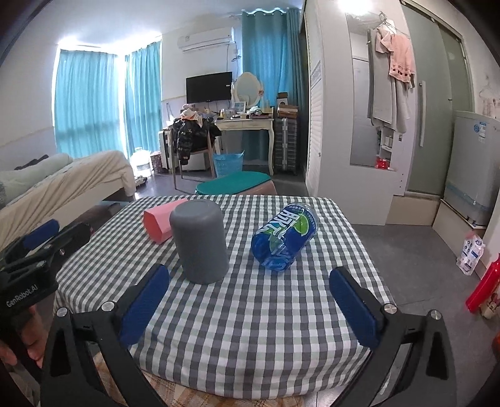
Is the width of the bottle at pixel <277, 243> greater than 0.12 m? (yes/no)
No.
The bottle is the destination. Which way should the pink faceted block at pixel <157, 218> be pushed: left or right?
Right.
